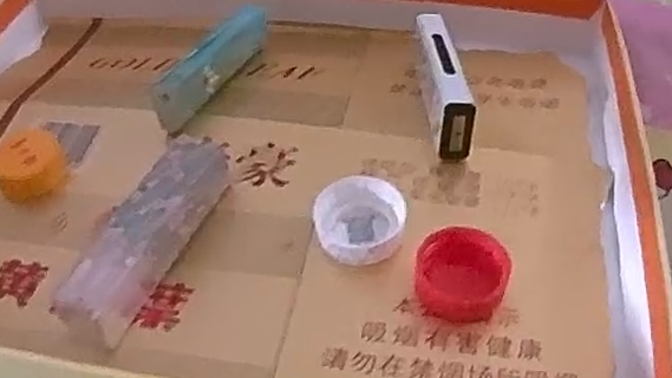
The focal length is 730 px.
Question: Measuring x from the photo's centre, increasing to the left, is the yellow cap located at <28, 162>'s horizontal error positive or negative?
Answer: positive

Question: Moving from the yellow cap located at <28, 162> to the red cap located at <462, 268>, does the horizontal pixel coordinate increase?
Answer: yes

